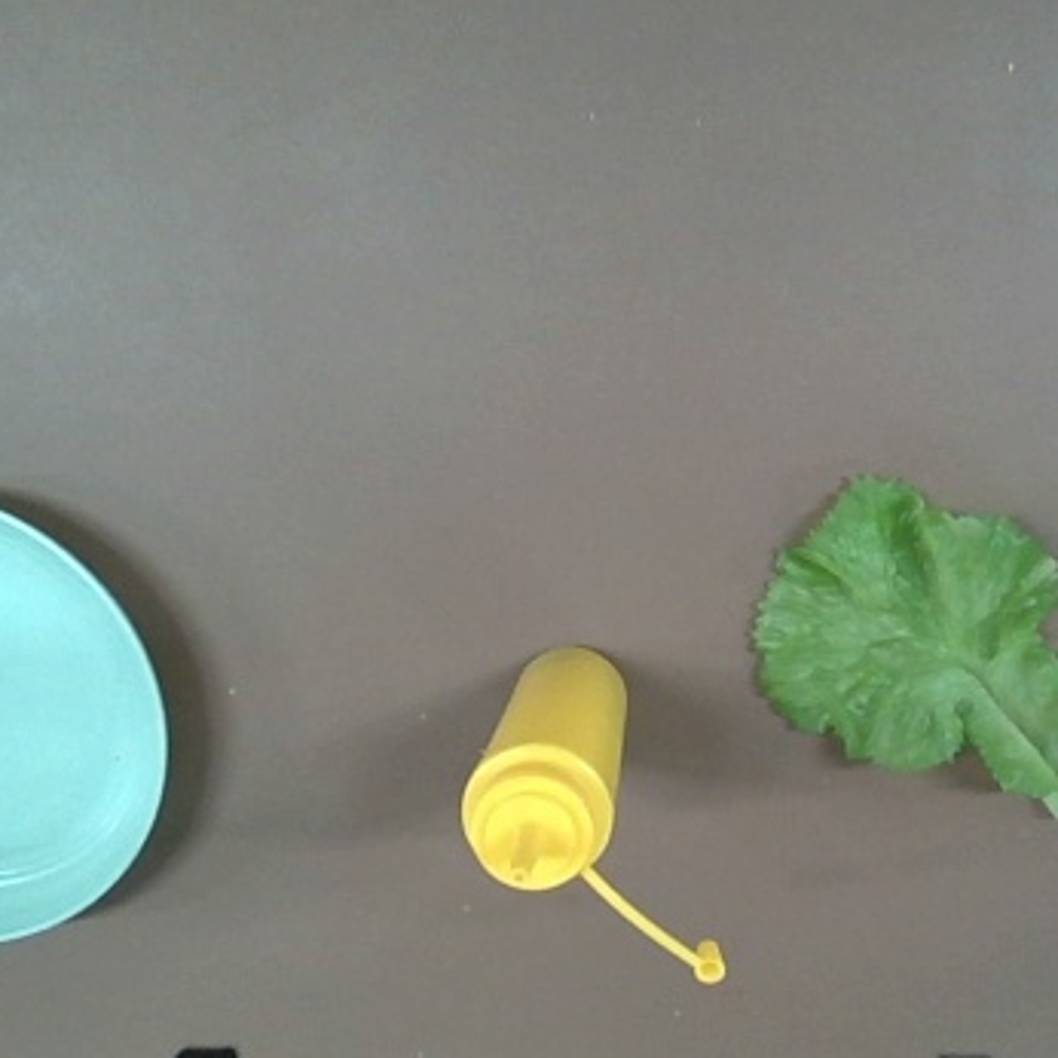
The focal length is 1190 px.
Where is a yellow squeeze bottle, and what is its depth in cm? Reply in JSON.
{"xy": [536, 808], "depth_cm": 35.6}
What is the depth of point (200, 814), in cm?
51.6
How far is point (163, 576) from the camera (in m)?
0.49
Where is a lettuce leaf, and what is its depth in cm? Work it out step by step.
Location: (897, 634)
Endpoints: (894, 768), (979, 519)
Span in the image = sqrt((979 - 894)^2 + (768 - 519)^2) = 263 px
Actual span ≈ 10.8 cm
Distance = focal length * actual span / span in the image = 1190 * 10.8 / 263 = 48.9 cm
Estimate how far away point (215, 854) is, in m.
0.52
